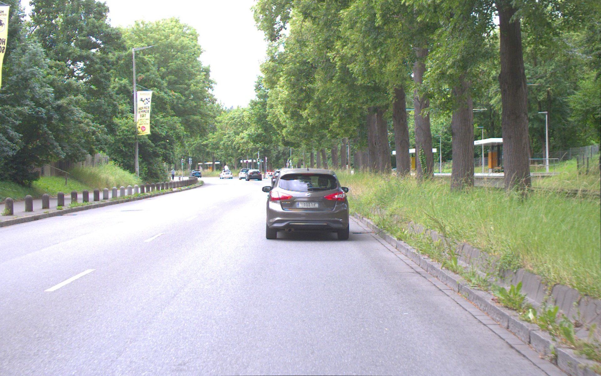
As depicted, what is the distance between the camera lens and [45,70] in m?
44.7

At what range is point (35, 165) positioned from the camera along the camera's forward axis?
51.7m

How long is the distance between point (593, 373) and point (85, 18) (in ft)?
197

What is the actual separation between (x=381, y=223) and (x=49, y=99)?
1114 inches

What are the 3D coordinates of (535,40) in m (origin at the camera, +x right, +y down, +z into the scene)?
(5.18, -3.12, 23.46)

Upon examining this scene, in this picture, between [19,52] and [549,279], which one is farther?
[19,52]

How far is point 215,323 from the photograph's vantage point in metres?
10.5

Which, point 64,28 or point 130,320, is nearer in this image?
point 130,320

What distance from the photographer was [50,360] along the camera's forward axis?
8389 millimetres

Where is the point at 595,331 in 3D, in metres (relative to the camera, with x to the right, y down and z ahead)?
(2.38, 1.16, 8.57)

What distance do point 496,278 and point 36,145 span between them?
41.9 metres

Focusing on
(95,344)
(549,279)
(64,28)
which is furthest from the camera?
(64,28)

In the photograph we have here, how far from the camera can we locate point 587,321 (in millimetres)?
9118

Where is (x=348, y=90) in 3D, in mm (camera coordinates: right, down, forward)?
(2071, -3849, 44534)

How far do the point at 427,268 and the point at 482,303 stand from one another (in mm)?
4333

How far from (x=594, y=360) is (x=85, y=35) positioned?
195ft

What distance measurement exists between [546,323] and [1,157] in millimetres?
36944

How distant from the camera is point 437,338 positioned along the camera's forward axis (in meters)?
9.68

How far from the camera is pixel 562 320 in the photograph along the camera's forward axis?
908 cm

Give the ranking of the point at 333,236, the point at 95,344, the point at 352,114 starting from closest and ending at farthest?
1. the point at 95,344
2. the point at 333,236
3. the point at 352,114

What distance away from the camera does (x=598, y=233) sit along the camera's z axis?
1009cm

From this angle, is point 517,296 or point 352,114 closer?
point 517,296

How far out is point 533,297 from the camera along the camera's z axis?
35.6ft
